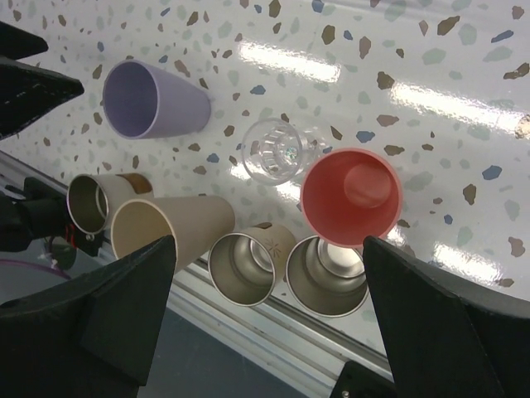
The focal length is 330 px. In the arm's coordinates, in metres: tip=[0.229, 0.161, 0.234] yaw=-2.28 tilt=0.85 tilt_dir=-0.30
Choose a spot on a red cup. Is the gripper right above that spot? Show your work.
Red cup: at (349, 200)
Where the gripper would land: (356, 198)
Error right in the image ≈ -0.007 m
Error up in the image ≈ -0.002 m
Image right, in the arm's axes = (cos(yaw), sin(yaw)) = (cos(-2.28), sin(-2.28)) = (-0.651, -0.759)
Image up, in the arm's axes = (-sin(yaw), cos(yaw)) = (0.759, -0.651)
Move = error right × image right + error up × image up = -0.007 × (-0.651, -0.759) + (-0.002) × (0.759, -0.651) = (0.003, 0.007) m
Goal = tip + move = (0.229, 0.161) + (0.003, 0.007) = (0.232, 0.168) m
Length of the move = √(0.003² + 0.007²) = 0.008 m
Lined up (within 0.02 m)? 0.008 < 0.02, so yes
